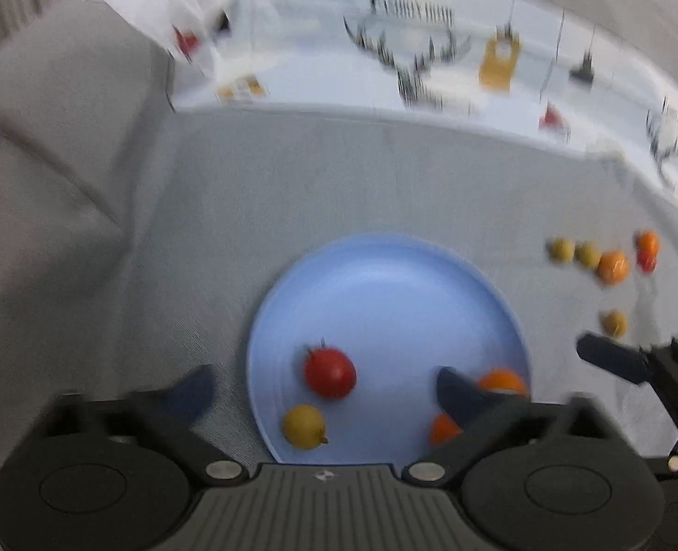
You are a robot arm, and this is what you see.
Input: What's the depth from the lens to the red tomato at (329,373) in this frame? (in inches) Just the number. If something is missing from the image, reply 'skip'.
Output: 7.7
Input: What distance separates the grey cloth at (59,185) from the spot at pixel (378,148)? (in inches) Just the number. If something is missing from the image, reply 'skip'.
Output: 11.6
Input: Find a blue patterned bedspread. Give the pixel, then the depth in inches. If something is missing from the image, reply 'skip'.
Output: skip
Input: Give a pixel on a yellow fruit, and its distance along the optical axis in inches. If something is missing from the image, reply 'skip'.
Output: (304,426), 7.2 inches
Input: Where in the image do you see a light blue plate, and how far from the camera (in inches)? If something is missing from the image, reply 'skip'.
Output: (384,291), 9.8 inches
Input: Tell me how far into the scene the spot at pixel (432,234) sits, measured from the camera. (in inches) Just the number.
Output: 11.7
